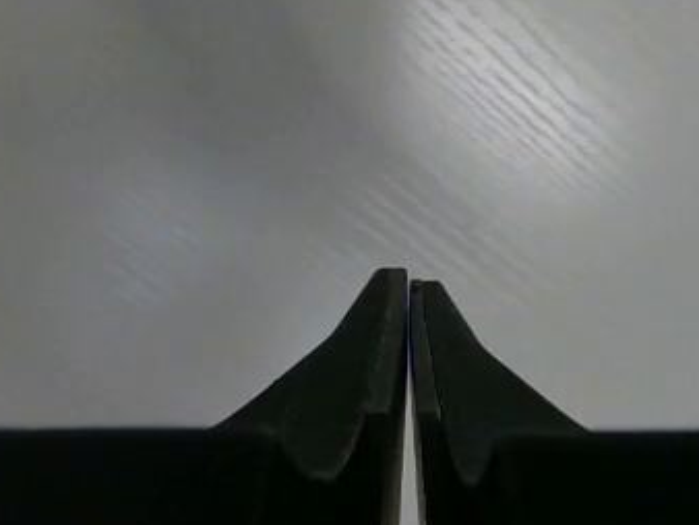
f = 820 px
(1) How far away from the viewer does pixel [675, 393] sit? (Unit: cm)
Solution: ~25.1 cm
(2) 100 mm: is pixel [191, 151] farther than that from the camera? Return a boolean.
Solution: True
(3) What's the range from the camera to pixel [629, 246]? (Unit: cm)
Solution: ~22.7 cm
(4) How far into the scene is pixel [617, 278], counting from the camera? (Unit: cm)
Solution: ~23.1 cm
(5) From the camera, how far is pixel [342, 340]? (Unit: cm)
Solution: ~11.2 cm
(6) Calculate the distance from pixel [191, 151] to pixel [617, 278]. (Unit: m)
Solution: ~0.124 m
